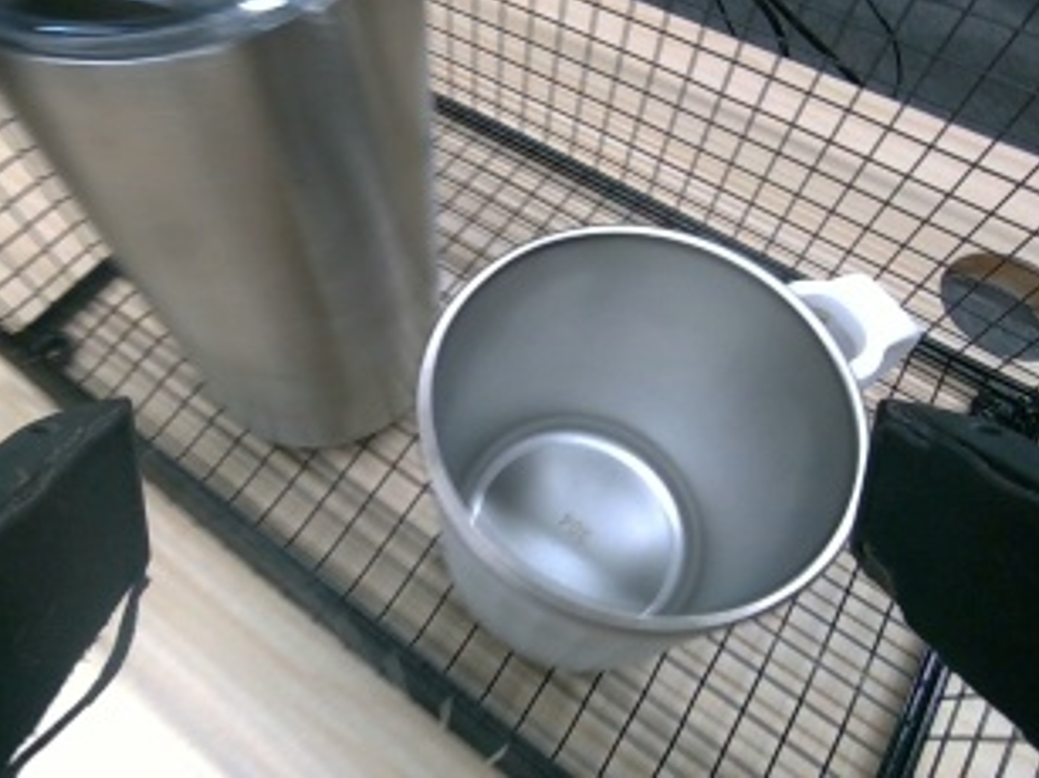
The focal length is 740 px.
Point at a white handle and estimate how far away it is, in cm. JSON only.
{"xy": [874, 329], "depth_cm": 16.3}
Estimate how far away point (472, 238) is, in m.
0.30
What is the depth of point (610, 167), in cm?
31.8
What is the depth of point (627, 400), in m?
0.20
